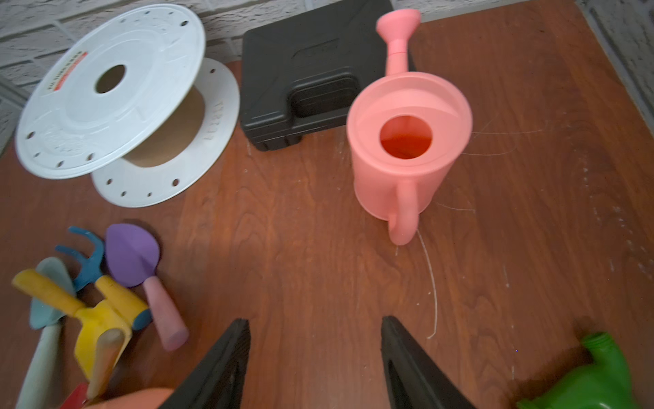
[request] A puck slides from the spool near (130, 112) horizontally toward the left border of the image. Will it go over the image's central vertical line?
[reply] No.
[request] Is the claim 'the spool is not on the left side of the photo' correct?
[reply] No.
